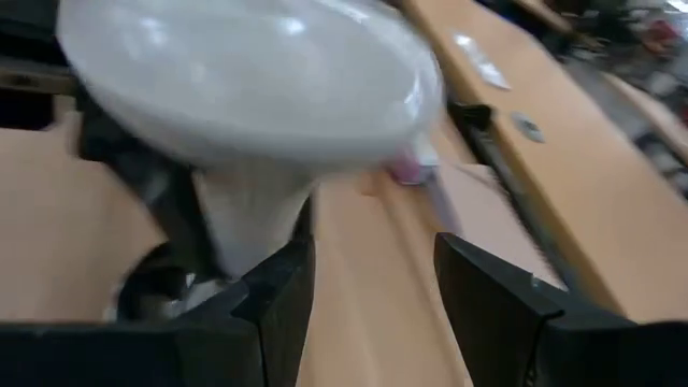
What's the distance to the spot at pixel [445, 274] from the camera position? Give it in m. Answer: 0.096 m
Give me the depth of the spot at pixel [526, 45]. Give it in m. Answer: 1.045 m
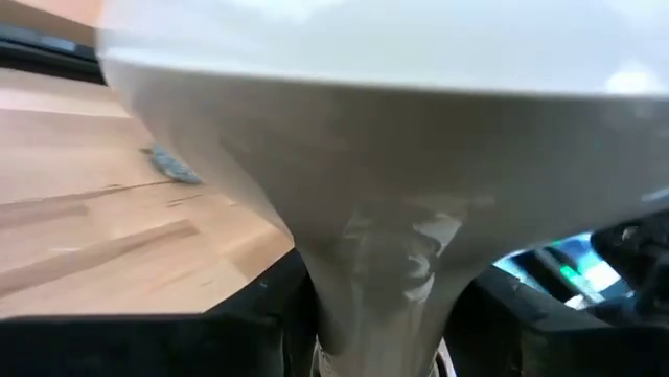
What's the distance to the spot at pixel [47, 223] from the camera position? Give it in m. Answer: 0.207 m
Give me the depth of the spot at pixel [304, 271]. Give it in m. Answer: 0.077 m
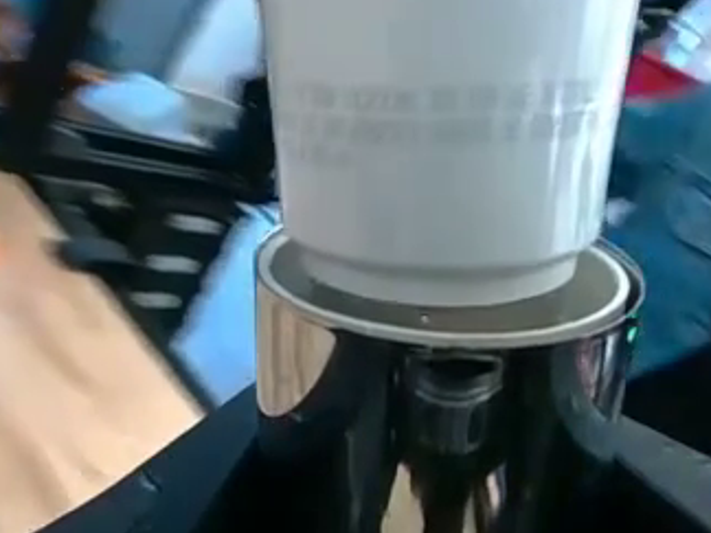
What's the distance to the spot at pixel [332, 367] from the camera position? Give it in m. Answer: 0.067 m
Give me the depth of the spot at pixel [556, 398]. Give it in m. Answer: 0.065 m
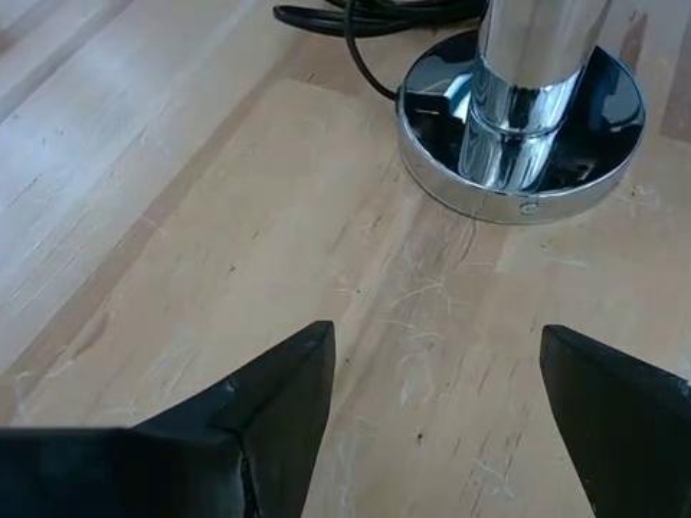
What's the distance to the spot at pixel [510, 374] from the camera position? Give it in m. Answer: 0.151 m
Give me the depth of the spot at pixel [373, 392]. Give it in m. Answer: 0.155 m
